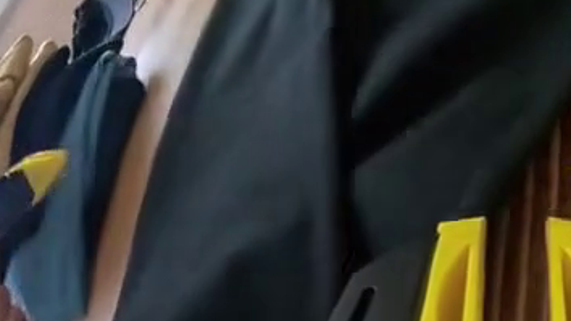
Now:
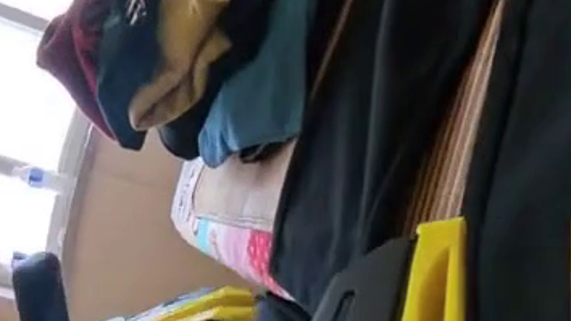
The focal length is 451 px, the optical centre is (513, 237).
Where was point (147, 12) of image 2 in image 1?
out of view
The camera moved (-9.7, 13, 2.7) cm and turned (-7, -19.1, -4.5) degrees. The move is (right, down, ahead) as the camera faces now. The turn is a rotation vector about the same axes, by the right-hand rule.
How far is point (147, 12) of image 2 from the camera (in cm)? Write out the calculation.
Match in image 1: out of view, so can't triangulate
Depth ≈ 43.5 cm
